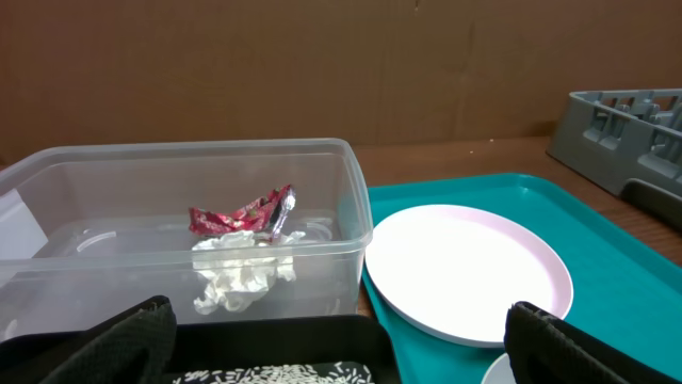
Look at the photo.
| camera depth of the surface at (x=95, y=176) | 35 centimeters |
| deeper object, the surface at (x=354, y=260) vs the surface at (x=181, y=58) | The surface at (x=181, y=58) |
| the surface at (x=42, y=317)-the surface at (x=266, y=107) closer to camera | The surface at (x=42, y=317) |
| more distant of the surface at (x=649, y=35) / the surface at (x=109, y=258) | The surface at (x=649, y=35) |
| the surface at (x=266, y=107) distance from the surface at (x=649, y=35) | 69 centimeters |
| d(the surface at (x=109, y=258), the surface at (x=95, y=176)) | 19 centimeters |
